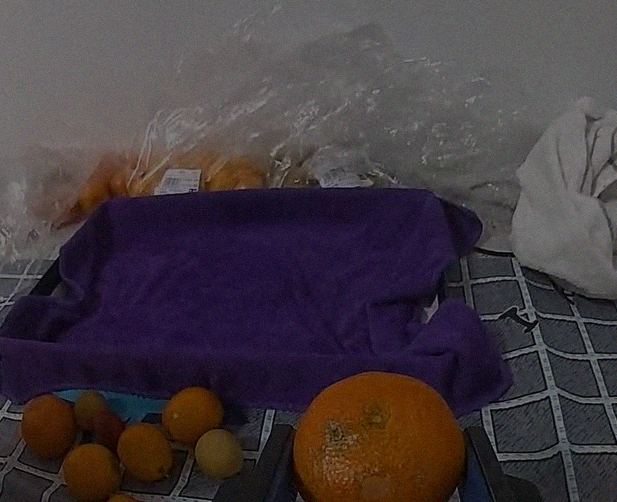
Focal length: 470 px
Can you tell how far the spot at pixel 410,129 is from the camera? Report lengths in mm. approx. 473 mm
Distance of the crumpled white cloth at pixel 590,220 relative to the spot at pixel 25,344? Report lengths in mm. approx. 416 mm
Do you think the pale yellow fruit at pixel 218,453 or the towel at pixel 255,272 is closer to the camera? the pale yellow fruit
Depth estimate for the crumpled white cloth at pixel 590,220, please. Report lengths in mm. approx. 296 mm
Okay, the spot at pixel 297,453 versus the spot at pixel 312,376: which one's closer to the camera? the spot at pixel 297,453
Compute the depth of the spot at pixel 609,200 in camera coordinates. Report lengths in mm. approx. 331 mm
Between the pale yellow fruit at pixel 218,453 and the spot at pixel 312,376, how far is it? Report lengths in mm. approx. 68 mm
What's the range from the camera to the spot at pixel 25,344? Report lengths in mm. approx. 288 mm
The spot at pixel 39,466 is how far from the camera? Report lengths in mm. approx. 242 mm
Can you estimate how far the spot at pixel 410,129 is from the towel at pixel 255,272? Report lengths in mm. approx. 228 mm
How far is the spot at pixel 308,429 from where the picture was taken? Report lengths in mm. approx. 98 mm
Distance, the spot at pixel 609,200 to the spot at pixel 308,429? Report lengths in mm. approx. 350 mm
